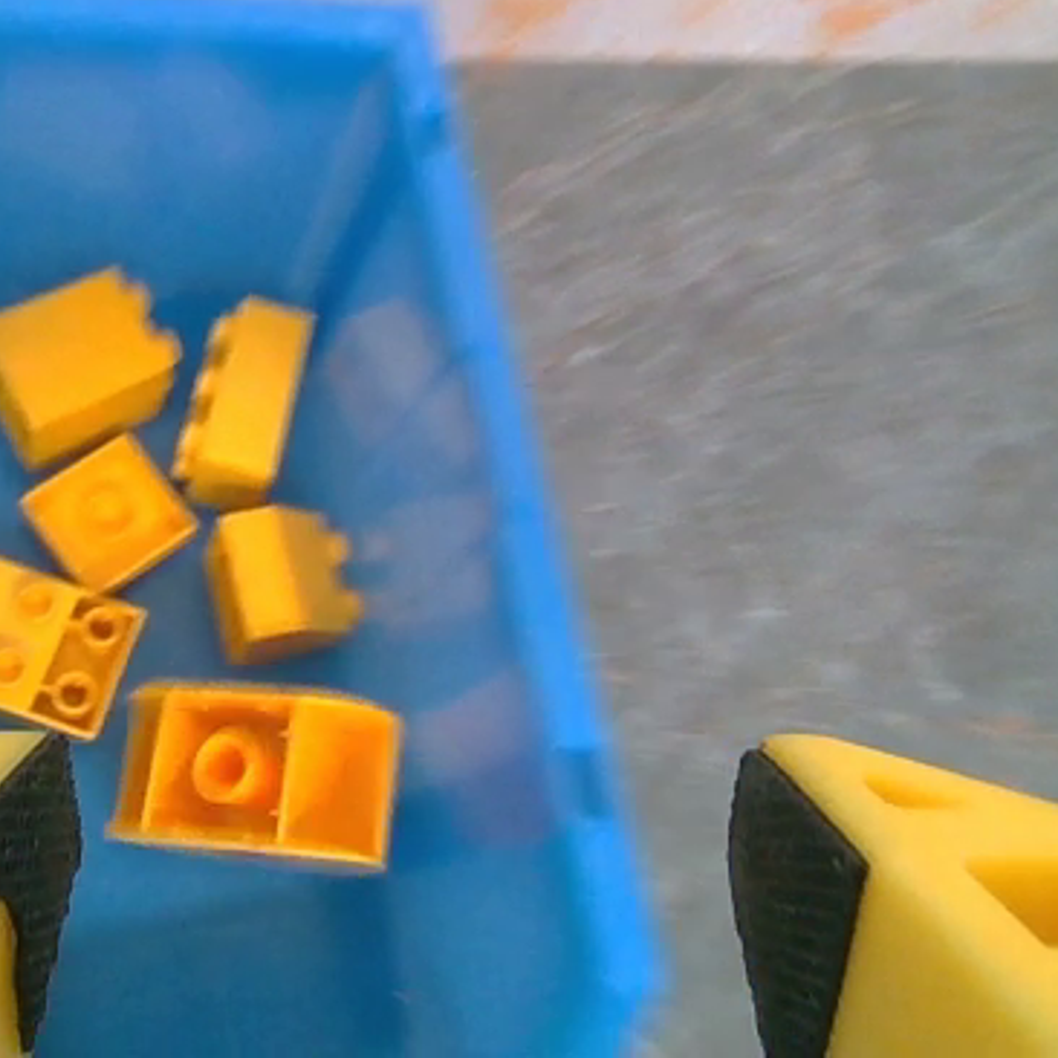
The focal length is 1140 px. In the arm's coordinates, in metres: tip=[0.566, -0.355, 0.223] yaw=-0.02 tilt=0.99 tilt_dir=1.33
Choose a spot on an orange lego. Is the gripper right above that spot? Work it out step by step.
Orange lego: pixel (247, 770)
Spot straight below the gripper: (147, 914)
Error right in the image ≈ 0.014 m
Error up in the image ≈ 0.026 m
Image right, in the arm's axes = (cos(yaw), sin(yaw)) = (cos(-0.02), sin(-0.02)) = (1.000, -0.020)
Image up, in the arm's axes = (-sin(yaw), cos(yaw)) = (0.020, 1.000)
Move = error right · image right + error up · image up = 0.014 · (1.000, -0.020) + 0.026 · (0.020, 1.000) = (0.015, 0.026) m
Goal = tip + move = (0.566, -0.355) + (0.015, 0.026) = (0.581, -0.329) m
Distance to move = √(0.015² + 0.026²) = 0.030 m
Lined up (within 0.02 m)? 0.030 ≥ 0.02, so no
